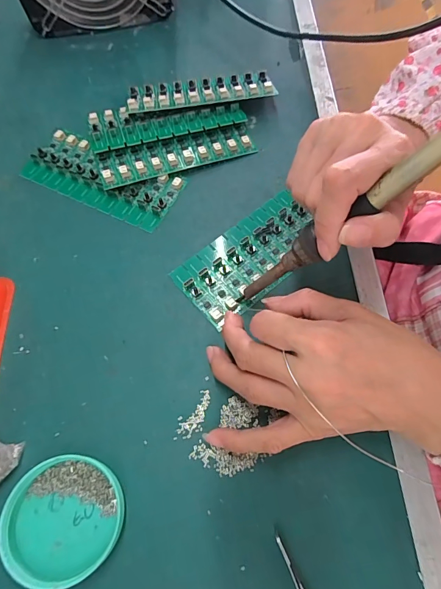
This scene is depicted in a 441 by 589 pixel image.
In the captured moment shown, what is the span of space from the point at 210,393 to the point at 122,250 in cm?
13.7

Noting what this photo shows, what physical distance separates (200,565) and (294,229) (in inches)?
9.46

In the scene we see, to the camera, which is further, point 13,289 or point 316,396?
point 13,289

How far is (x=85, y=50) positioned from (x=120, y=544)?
1.509ft

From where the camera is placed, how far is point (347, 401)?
0.200 meters

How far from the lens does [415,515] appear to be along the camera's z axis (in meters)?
0.213

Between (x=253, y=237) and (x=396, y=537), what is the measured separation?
225 millimetres

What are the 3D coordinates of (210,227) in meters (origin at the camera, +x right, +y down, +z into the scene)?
(-0.007, -0.055, 0.312)

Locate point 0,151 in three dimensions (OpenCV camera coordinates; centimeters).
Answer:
(-19.8, -13.0, 36.0)

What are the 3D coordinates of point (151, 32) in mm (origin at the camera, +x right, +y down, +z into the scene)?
(-74, -291, 427)

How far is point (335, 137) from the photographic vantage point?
0.697ft

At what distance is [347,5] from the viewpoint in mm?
1724

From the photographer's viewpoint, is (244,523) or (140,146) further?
(140,146)

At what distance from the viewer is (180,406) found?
25.2cm

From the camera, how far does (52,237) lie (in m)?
0.317

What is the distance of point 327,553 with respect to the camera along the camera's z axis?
0.210 metres

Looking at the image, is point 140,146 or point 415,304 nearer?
point 140,146

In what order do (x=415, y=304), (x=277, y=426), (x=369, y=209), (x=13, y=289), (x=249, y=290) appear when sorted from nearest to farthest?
(x=369, y=209)
(x=277, y=426)
(x=249, y=290)
(x=13, y=289)
(x=415, y=304)

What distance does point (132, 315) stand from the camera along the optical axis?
284 millimetres

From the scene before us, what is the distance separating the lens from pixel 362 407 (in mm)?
202

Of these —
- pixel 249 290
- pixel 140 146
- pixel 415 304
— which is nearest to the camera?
pixel 249 290

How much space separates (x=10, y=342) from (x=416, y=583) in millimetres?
304

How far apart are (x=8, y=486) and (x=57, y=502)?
0.035m
